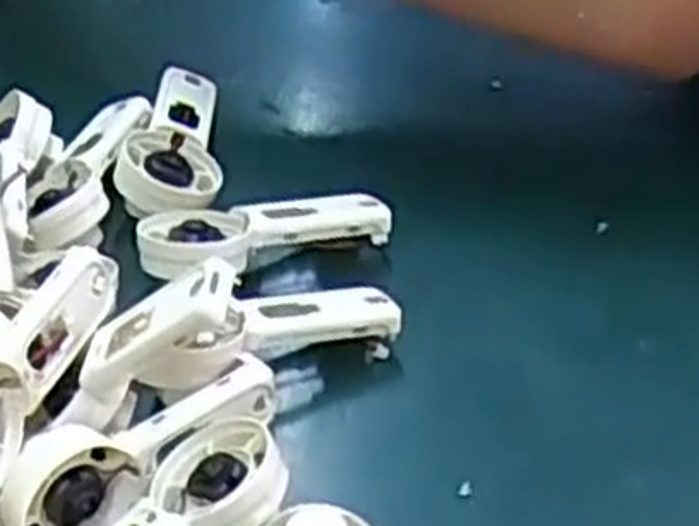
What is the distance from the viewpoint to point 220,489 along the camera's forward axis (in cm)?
34.5

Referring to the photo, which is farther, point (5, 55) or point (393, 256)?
point (5, 55)

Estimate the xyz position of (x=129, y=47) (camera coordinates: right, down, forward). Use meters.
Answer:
(-0.110, -0.108, 0.594)

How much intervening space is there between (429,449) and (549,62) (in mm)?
197

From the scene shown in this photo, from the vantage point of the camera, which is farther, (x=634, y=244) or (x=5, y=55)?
(x=5, y=55)

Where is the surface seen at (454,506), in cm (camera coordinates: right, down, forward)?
(3.3, 7.6, 37.8)

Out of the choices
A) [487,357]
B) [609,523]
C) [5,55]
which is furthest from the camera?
[5,55]

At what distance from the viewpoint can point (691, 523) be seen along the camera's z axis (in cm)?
37.8

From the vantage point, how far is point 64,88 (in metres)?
0.60

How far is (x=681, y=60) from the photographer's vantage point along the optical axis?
470 mm

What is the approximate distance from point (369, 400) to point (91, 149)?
0.498ft

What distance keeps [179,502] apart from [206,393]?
0.119 feet

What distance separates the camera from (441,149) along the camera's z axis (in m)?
0.53

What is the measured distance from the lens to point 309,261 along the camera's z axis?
0.45 m

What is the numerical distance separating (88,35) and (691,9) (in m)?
0.29

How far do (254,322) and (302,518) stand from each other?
0.08 metres

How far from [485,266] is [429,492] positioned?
10.4 centimetres

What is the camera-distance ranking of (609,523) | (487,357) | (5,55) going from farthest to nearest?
(5,55), (487,357), (609,523)

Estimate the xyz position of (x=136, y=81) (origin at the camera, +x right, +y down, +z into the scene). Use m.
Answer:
(-0.108, -0.092, 0.598)

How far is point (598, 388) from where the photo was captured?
413 millimetres

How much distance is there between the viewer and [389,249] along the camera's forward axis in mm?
448

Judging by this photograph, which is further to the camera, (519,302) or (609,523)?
(519,302)

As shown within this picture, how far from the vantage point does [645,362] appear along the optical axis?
0.42 metres
